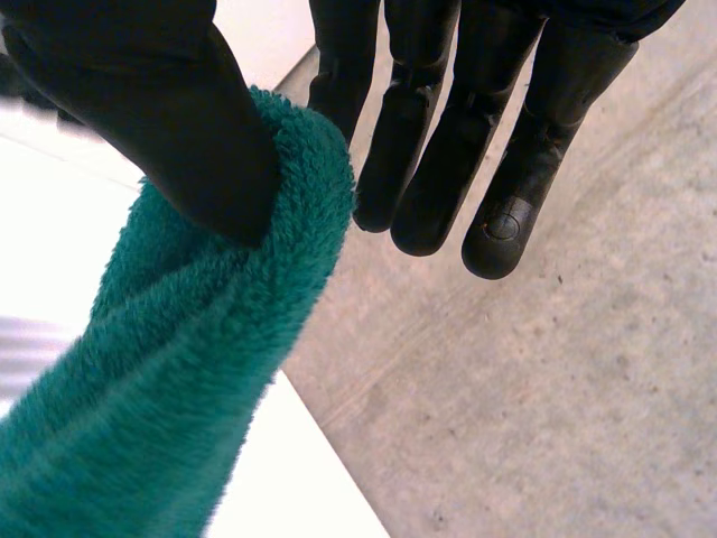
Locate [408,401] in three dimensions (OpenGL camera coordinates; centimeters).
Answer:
(8.1, -20.6, -66.6)

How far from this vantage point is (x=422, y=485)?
632 millimetres

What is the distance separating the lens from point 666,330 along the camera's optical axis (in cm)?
54.7

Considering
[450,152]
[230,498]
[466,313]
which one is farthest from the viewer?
[466,313]

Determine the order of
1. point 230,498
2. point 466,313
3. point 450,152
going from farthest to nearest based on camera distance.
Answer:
1. point 466,313
2. point 230,498
3. point 450,152

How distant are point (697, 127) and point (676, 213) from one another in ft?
0.396

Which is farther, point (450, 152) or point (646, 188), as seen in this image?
point (646, 188)

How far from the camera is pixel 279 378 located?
73.8cm

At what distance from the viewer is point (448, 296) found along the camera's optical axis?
0.674m

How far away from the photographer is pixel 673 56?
608mm

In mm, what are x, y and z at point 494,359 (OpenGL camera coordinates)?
(199, -133, -627)

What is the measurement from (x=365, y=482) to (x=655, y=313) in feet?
1.533

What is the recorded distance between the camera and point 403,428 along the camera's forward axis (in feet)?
2.168

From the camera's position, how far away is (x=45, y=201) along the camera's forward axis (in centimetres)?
61.1

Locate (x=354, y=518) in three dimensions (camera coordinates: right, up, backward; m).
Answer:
(0.000, -0.345, -0.599)

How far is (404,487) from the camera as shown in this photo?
25.29 inches

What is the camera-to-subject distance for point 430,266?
69.5 cm

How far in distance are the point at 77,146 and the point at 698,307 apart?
0.946 metres

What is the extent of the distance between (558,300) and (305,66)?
2.145 ft

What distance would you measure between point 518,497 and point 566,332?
8.95 inches

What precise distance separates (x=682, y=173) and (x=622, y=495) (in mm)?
418

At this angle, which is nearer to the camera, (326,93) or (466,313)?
(326,93)

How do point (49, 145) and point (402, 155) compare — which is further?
point (49, 145)
